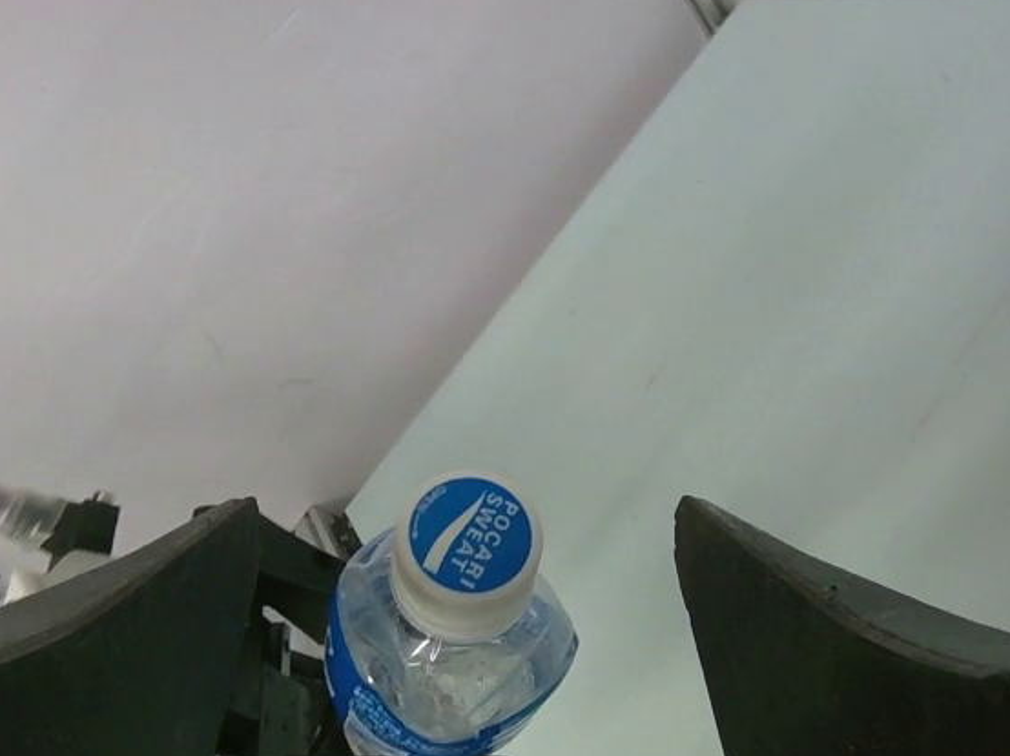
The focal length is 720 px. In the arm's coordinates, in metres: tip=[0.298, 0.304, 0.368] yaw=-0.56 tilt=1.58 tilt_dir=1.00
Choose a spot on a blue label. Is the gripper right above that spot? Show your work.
Blue label: at (469, 529)
Where the gripper would land: (520, 548)
Error right in the image ≈ -0.010 m
Error up in the image ≈ 0.006 m
Image right, in the arm's axes = (cos(yaw), sin(yaw)) = (cos(-0.56), sin(-0.56)) = (0.847, -0.531)
Image up, in the arm's axes = (-sin(yaw), cos(yaw)) = (0.531, 0.847)
Move = error right * image right + error up * image up = -0.010 * (0.847, -0.531) + 0.006 * (0.531, 0.847) = (-0.005, 0.010) m
New position = tip + move = (0.298, 0.304) + (-0.005, 0.010) = (0.293, 0.314) m
Distance to move = sqrt((-0.005)^2 + 0.010^2) = 0.011 m
Lined up (within 0.02 m)? 0.011 < 0.02, so yes
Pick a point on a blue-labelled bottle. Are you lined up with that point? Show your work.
Blue-labelled bottle: at (449, 642)
Where the gripper would land: (520, 548)
Error right in the image ≈ -0.034 m
Error up in the image ≈ -0.008 m
Image right, in the arm's axes = (cos(yaw), sin(yaw)) = (cos(-0.56), sin(-0.56)) = (0.847, -0.531)
Image up, in the arm's axes = (-sin(yaw), cos(yaw)) = (0.531, 0.847)
Move = error right * image right + error up * image up = -0.034 * (0.847, -0.531) + (-0.008) * (0.531, 0.847) = (-0.033, 0.011) m
New position = tip + move = (0.298, 0.304) + (-0.033, 0.011) = (0.265, 0.315) m
Distance to move = sqrt((-0.033)^2 + 0.011^2) = 0.035 m
Lined up (within 0.02 m)? 0.035 >= 0.02, so no
